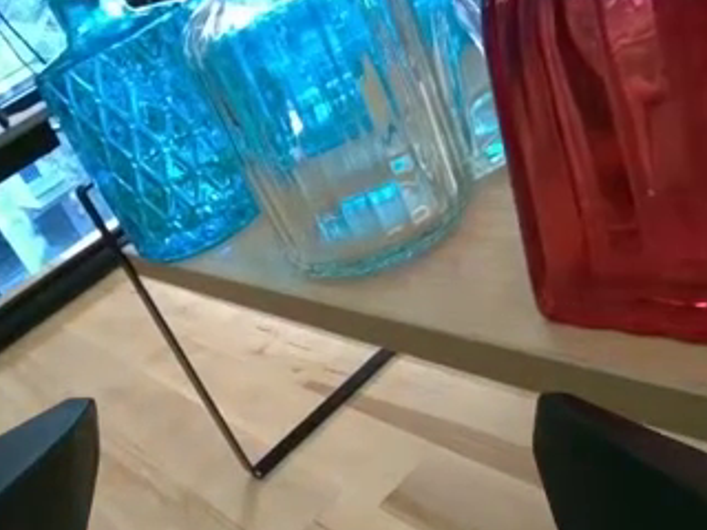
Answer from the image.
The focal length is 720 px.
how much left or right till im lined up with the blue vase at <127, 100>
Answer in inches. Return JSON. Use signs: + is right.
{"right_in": -2.2}

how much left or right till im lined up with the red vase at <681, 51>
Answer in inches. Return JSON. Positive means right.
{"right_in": 2.1}

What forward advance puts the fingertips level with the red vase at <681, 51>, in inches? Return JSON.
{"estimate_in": 0.6}

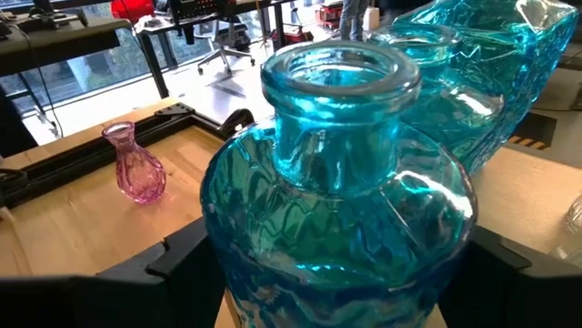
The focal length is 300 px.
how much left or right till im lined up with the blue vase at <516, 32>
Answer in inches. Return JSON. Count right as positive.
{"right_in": 3.3}

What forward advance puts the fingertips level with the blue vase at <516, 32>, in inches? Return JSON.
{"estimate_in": 1.6}

